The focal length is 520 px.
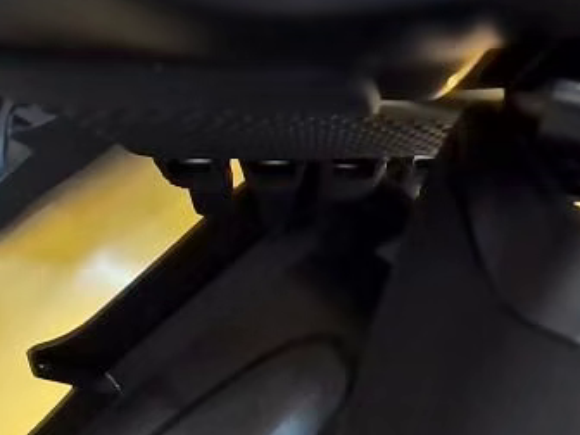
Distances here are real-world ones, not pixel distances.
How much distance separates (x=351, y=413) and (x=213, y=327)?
85mm

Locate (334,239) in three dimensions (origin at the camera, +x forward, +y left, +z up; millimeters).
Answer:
(140, -12, -6)

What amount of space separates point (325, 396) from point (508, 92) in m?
0.09

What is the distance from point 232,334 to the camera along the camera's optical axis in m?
0.15

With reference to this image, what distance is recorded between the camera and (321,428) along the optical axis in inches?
4.76

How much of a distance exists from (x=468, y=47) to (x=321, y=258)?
0.297 ft

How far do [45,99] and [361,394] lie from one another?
58 millimetres

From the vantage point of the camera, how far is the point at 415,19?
0.172ft

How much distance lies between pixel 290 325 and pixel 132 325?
2.56 inches

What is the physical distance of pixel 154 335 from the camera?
0.17 meters

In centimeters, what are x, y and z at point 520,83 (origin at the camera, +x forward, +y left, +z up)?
(6.0, -2.6, 1.5)

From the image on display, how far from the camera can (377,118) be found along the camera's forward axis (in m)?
0.08

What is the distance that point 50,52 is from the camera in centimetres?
5.9

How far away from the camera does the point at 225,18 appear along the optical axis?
5.4 centimetres

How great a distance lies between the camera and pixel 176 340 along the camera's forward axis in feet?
0.54

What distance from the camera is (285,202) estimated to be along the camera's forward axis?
0.14 metres

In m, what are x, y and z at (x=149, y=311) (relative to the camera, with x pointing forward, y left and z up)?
(0.174, 0.047, -0.031)

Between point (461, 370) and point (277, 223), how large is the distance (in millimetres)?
91

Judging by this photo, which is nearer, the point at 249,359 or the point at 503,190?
the point at 503,190

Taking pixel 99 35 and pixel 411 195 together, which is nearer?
pixel 99 35

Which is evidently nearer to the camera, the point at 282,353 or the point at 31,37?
the point at 31,37
